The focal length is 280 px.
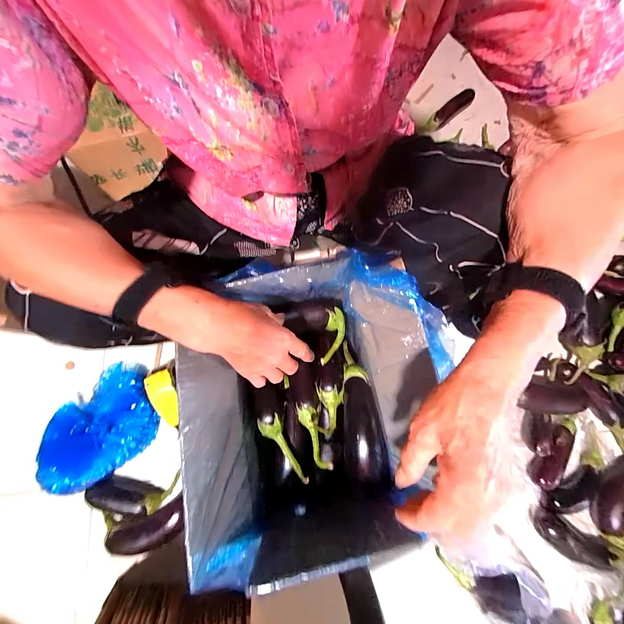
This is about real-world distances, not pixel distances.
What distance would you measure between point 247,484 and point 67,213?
13.39 inches

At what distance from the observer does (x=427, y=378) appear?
1.051 feet

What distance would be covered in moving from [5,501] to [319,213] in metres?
1.589

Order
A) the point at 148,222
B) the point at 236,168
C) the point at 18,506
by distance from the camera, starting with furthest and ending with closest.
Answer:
the point at 18,506 → the point at 148,222 → the point at 236,168

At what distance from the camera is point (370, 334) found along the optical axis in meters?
0.377

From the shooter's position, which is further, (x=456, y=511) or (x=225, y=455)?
(x=225, y=455)

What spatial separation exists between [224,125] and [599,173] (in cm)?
29.8

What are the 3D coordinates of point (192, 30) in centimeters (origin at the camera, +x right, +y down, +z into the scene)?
(-8.1, -19.0, 18.6)

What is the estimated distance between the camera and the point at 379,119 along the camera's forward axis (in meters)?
0.291

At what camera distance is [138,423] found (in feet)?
1.921

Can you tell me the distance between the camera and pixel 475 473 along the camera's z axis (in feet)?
0.610

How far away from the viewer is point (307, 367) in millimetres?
409

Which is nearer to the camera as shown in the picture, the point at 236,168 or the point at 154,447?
the point at 236,168

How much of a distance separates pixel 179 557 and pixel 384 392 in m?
0.599

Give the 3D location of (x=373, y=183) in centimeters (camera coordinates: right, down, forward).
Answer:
(9.6, -20.0, 42.8)

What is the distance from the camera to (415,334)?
1.089 feet

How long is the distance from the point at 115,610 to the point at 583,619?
2.847 ft

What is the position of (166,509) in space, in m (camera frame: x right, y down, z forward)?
(-0.304, 0.411, 0.576)

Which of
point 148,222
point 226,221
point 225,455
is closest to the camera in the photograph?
point 225,455

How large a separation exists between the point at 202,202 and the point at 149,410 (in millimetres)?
475

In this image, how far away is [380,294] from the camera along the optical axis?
1.188 ft

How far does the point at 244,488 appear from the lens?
1.086 ft

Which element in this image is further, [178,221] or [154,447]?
[154,447]
